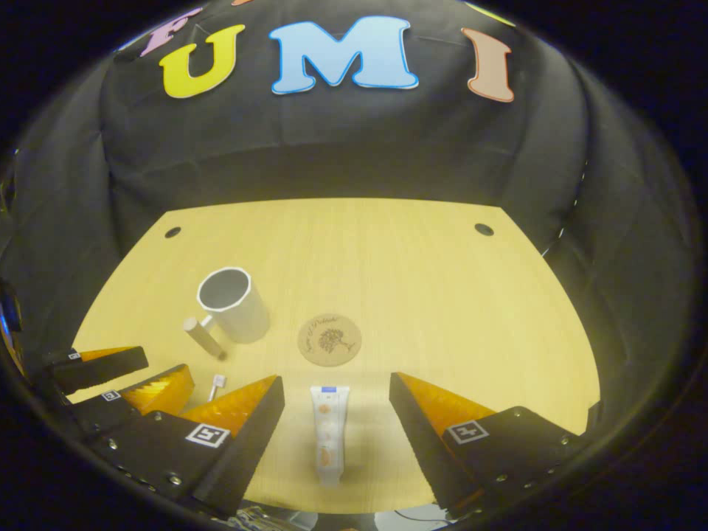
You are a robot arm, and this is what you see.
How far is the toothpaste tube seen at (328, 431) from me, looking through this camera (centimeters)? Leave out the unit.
21.5
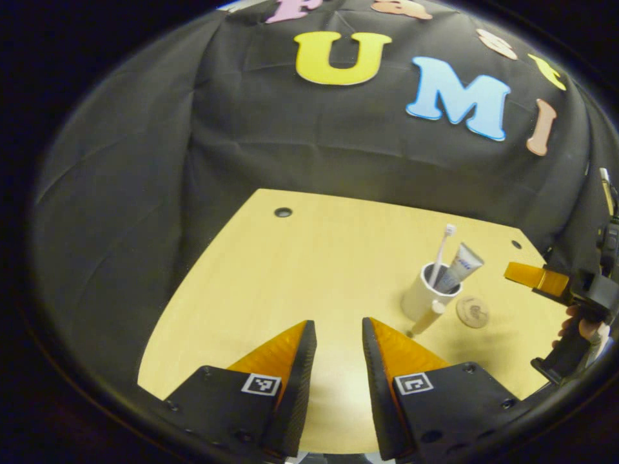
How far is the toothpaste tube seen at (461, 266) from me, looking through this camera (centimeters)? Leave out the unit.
24.7
